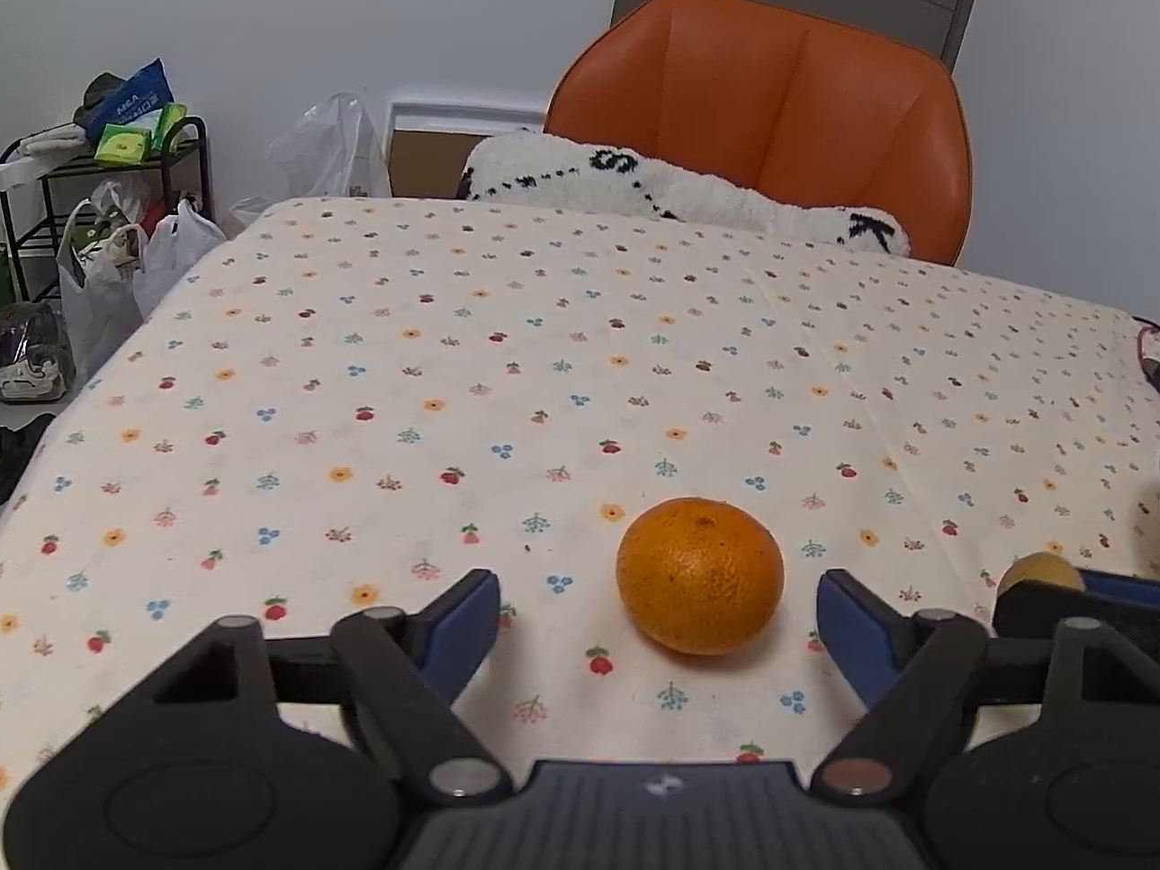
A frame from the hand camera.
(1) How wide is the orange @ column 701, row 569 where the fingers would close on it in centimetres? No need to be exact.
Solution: approximately 4 centimeters
